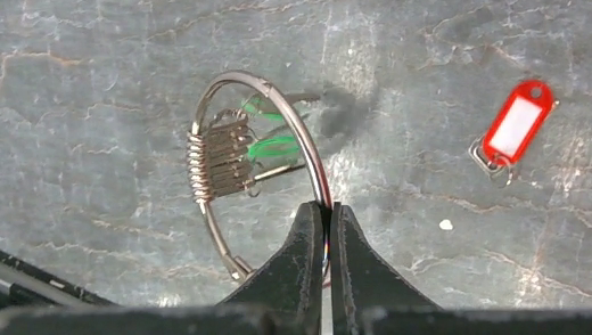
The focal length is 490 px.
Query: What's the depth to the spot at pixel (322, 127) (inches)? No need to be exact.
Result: Approx. 12 in.
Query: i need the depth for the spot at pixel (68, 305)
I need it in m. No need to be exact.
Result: Approx. 0.43 m.
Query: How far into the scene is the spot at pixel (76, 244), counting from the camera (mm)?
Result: Approx. 409 mm.
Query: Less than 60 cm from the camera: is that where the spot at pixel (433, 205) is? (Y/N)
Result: Y.
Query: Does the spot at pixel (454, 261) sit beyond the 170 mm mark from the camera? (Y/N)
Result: Y.
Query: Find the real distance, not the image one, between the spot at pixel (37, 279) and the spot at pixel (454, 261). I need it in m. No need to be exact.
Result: Approx. 0.35 m.
